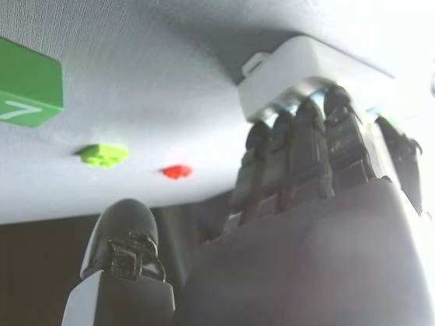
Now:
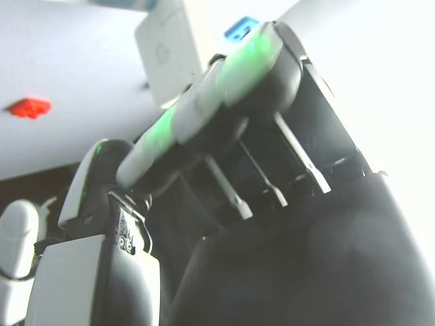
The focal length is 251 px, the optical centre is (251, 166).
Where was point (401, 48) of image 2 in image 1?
out of view
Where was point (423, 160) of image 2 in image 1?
out of view
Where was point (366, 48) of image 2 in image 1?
out of view
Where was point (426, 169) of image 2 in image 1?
out of view
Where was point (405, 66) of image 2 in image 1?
out of view
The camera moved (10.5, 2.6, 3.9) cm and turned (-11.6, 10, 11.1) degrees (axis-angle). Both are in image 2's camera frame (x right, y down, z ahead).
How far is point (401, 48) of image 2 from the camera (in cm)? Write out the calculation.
Same point in image 1: out of view, so can't triangulate
Estimated depth ≈ 50.1 cm
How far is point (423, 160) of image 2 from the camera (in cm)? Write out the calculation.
Same point in image 1: out of view, so can't triangulate
Estimated depth ≈ 54.5 cm
